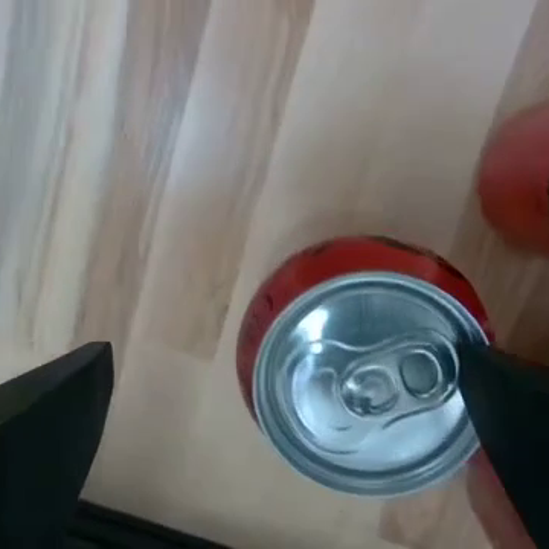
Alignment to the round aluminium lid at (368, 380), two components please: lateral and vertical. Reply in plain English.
Approximately 2.1cm to the right and 0.9cm down.
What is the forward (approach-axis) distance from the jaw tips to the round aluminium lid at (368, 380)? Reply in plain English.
1.0cm more.
